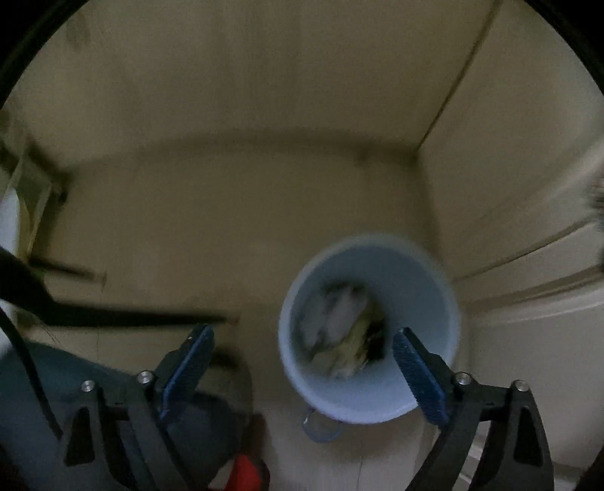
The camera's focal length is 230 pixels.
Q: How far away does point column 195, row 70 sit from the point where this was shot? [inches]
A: 15.5 in.
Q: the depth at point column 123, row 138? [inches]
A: 22.6 in.
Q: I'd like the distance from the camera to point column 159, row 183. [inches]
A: 24.5 in.
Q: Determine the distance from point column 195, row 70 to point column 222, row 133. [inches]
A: 9.5 in.
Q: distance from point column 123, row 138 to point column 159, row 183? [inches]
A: 10.1 in.
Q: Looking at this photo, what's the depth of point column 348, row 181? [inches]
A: 25.0 in.
